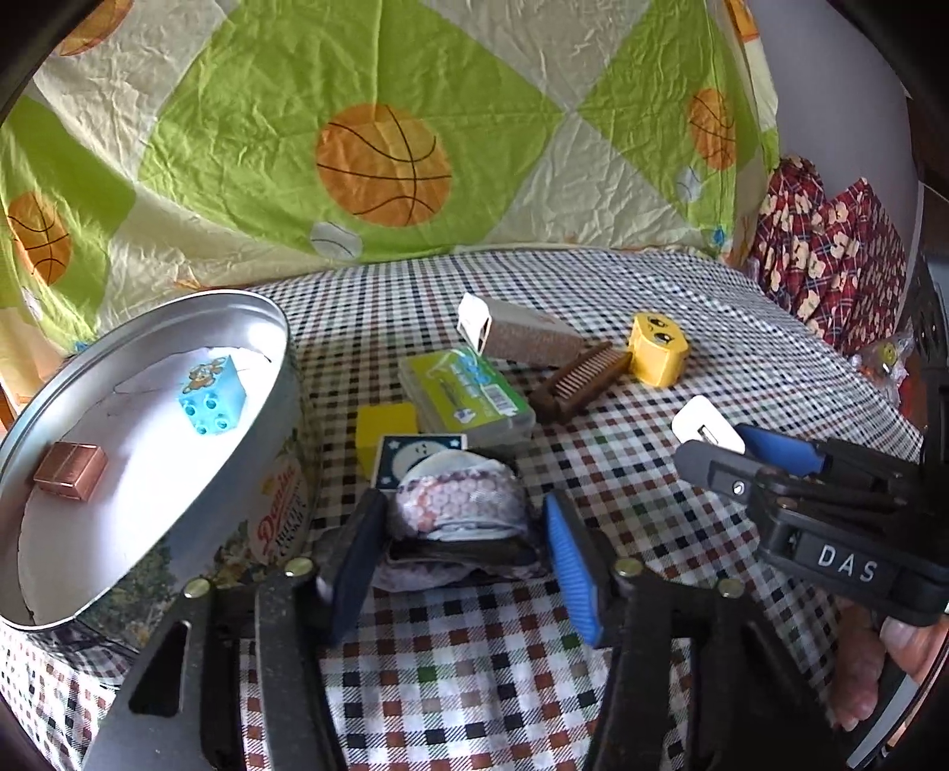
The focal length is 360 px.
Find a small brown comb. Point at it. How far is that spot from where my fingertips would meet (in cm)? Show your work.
Where the fingertips would meet: at (463, 500), depth: about 13.1 cm
Small brown comb: at (594, 370), depth: about 22.6 cm
Forward = object depth - fingertip depth = 22.6 - 13.1 = 9.5 cm
Right of the fingertips: about 8.5 cm
Down from the fingertips: about -5.7 cm
Straight-line distance = sqrt(forward^2 + right^2 + down^2) = sqrt(9.5^2 + 8.5^2 + (-5.7)^2) = 14.0 cm
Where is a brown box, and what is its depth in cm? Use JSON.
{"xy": [496, 327], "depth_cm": 20.5}
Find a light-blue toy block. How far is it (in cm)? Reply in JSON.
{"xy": [212, 394], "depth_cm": 17.0}
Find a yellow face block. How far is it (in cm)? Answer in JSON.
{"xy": [657, 346], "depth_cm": 21.9}
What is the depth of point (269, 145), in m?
0.274
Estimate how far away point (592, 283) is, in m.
0.385
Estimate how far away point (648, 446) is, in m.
0.188
